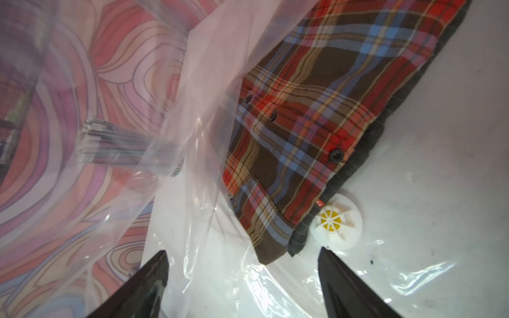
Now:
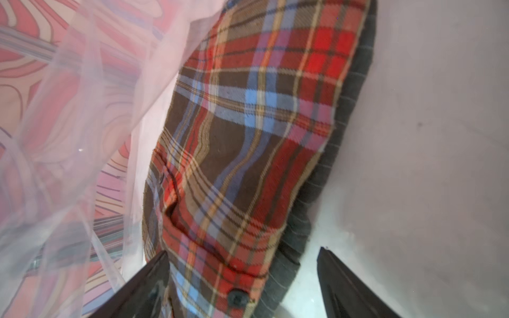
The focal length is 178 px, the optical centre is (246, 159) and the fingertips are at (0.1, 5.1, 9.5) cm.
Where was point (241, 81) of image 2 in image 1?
[369, 19]
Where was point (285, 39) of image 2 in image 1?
out of view
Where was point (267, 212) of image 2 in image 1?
[373, 102]
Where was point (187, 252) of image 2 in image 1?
[301, 128]
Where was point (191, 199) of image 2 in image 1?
[303, 98]
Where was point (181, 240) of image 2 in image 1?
[296, 120]
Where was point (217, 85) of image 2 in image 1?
[333, 25]
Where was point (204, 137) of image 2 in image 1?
[306, 65]
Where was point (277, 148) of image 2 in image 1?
[391, 62]
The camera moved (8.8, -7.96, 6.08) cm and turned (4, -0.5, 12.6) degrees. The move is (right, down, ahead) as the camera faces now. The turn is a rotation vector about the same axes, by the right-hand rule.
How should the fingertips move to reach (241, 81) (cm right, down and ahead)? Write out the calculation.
Same point in image 1: (369, 19)
Lens distortion: small
Corrected for the turn = (369, 19) rotated by (-4, 0.5, -12.6) degrees = (334, 15)
Parallax in x = 334 − 241 = 93 px
Pixels from centre = 334 − 246 = 88 px
Depth = (focal length × move right − pixels from centre × move ahead) ÷ parallax = (178 × 8.8 − 88 × 6.08) ÷ 93 = (1566.4 − 535.04) ÷ 93 = 1031.36 ÷ 93 = 11.1 cm
Right of the camera ≈ -0.3 cm
Down from the camera ≈ -4.6 cm
Offset = (right, down, depth) − fingertips = (-0.3, -4.6, 11.1) − (0.1, 5.1, 9.5) = (-0.4, -9.7, 1.6) cm
Would the fingertips close on that exact spot? no
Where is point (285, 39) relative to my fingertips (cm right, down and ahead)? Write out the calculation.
Same point in image 1: out of view, so can't triangulate
Estimated depth ≈ 9.8 cm
Right of the camera ≈ 2.2 cm
Down from the camera ≈ -6.2 cm
Offset = (right, down, depth) − fingertips = (2.2, -6.2, 9.8) − (0.1, 5.1, 9.5) = (2.1, -11.3, 0.3) cm
Would the fingertips close on that exact spot? no
